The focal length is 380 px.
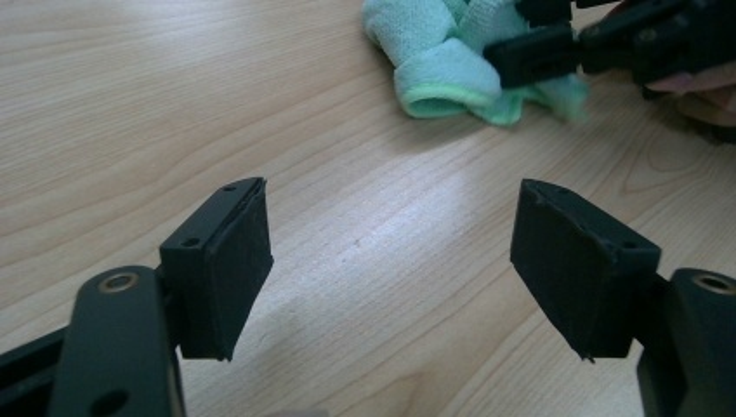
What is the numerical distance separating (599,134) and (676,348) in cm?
17.7

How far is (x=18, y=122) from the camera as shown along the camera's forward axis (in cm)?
16.1

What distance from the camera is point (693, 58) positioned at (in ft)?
0.462

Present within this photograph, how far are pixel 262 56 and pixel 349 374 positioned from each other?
16.2 cm

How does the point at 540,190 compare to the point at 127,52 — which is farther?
the point at 127,52

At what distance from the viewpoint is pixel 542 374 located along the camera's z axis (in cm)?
14.0

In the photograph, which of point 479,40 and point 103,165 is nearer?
point 103,165

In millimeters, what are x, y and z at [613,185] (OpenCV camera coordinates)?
(125, -12, 190)

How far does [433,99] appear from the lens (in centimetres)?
19.0

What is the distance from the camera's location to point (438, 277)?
0.503 ft

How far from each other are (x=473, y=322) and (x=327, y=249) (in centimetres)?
6.4

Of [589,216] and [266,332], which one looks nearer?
[589,216]

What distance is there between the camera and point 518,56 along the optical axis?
6.99 inches

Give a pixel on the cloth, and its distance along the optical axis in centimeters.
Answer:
[443,66], 17.1 centimeters

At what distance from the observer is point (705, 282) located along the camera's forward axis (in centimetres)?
6.6

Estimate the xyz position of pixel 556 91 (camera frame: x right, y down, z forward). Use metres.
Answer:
(0.098, -0.061, 0.195)

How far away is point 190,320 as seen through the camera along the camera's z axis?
7.4cm
